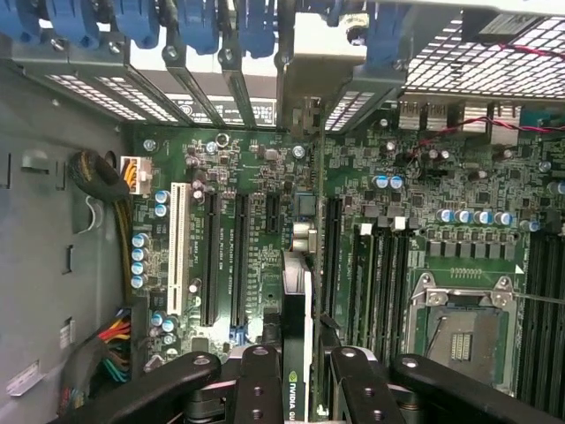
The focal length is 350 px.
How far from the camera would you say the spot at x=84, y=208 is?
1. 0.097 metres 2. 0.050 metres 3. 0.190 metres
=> 3
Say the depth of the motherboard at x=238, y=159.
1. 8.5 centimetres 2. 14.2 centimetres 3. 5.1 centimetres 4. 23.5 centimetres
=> 4
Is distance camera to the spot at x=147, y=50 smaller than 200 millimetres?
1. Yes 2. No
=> 1
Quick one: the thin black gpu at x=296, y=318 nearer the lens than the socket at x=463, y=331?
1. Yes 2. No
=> 1
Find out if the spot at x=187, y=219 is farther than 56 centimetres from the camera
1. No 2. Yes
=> 1
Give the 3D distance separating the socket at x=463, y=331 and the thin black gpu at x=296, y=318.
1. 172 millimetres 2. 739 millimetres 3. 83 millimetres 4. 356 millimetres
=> 1
